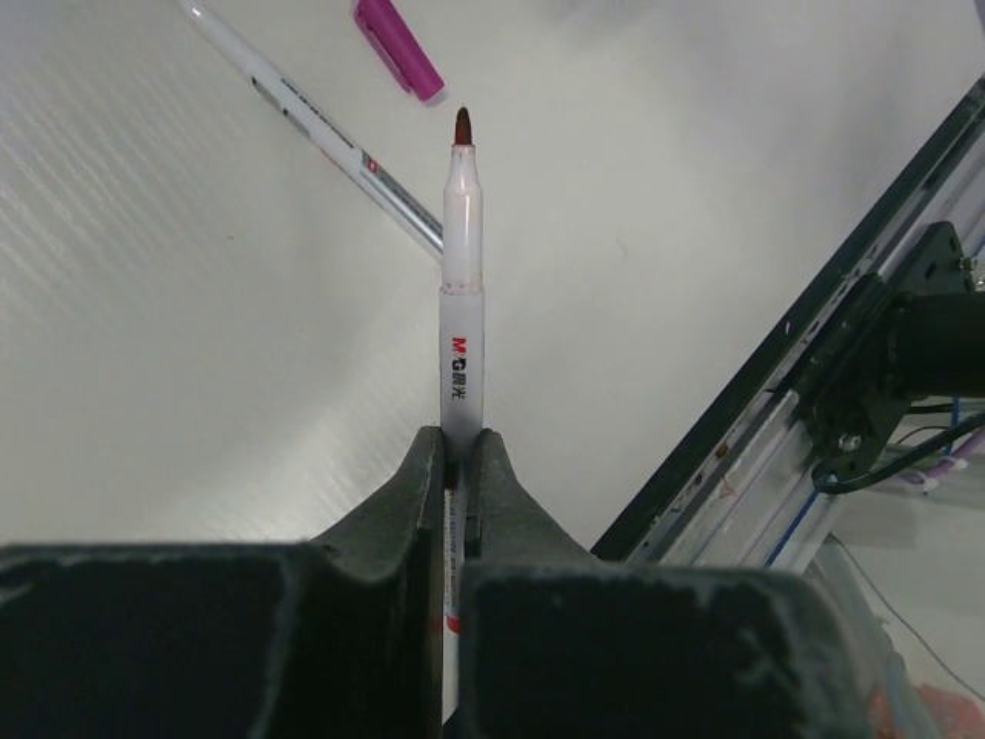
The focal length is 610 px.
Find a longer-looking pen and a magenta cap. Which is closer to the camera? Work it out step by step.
Longer-looking pen: at (464, 296), depth ≈ 12.7 cm
Magenta cap: at (405, 46), depth ≈ 21.8 cm
Depths: 12.7 < 21.8
Closer: longer-looking pen
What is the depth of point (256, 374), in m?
0.202
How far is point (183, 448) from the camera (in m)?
0.192
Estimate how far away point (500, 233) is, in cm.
24.8
